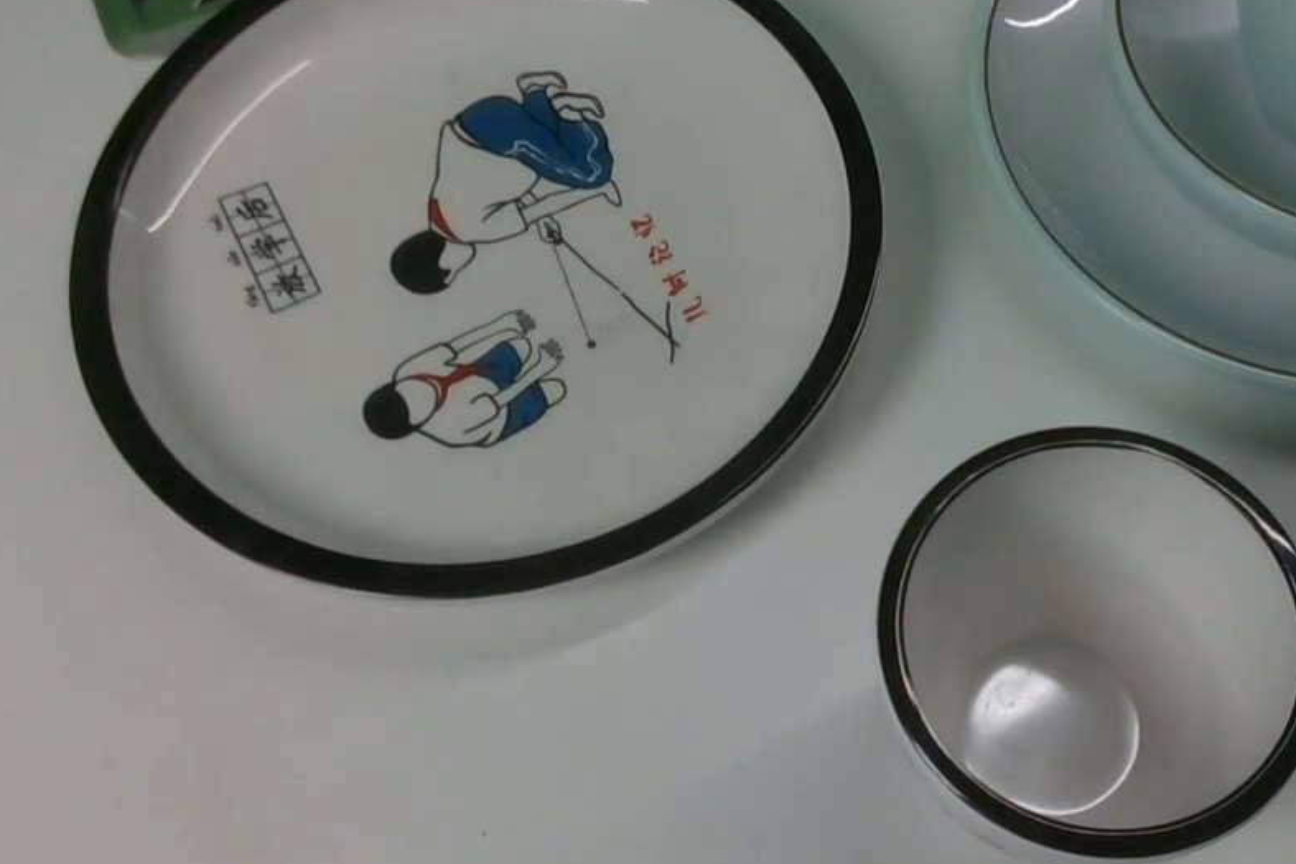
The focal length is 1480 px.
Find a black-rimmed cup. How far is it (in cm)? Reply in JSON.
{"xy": [1104, 639], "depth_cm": 31.9}
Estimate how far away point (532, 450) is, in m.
0.35
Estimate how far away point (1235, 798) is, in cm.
25.2
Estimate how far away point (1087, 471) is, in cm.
27.8
